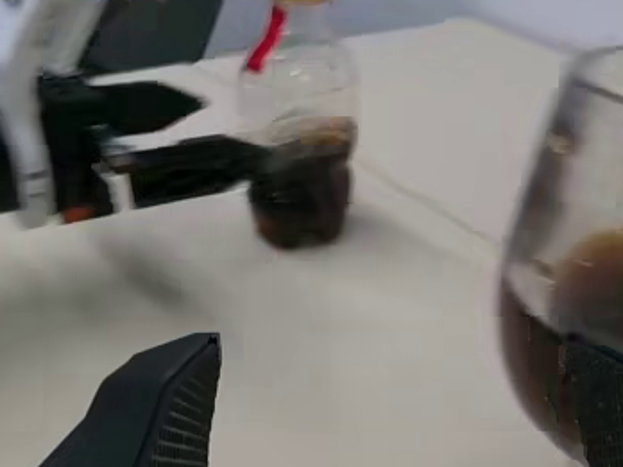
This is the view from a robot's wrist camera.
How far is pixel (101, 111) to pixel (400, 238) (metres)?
0.184 metres

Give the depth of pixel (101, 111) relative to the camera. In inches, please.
12.6 inches

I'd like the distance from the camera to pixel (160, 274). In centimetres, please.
37.6 centimetres

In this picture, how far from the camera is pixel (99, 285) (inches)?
14.3 inches

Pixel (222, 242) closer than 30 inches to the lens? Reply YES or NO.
YES

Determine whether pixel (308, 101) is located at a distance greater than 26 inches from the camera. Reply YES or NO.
NO

